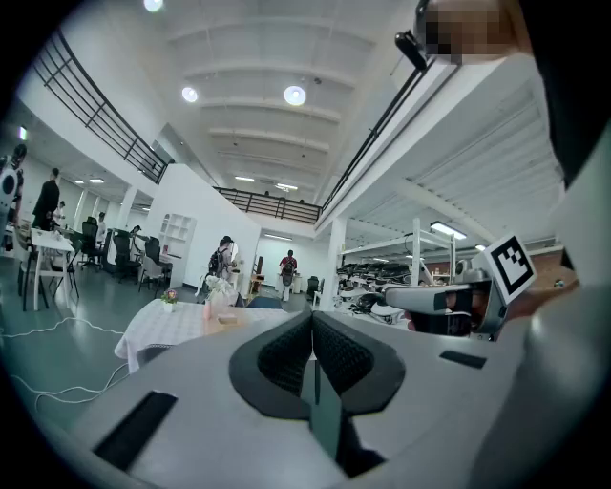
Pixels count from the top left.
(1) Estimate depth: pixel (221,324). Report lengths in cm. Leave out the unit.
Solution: 76.9
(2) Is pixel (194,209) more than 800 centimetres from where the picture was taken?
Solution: no
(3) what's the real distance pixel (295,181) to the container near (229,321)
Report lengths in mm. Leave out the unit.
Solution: 8635
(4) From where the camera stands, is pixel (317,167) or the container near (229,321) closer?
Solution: container near (229,321)
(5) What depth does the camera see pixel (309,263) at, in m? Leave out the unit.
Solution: 6.200
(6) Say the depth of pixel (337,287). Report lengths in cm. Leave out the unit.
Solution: 285.8
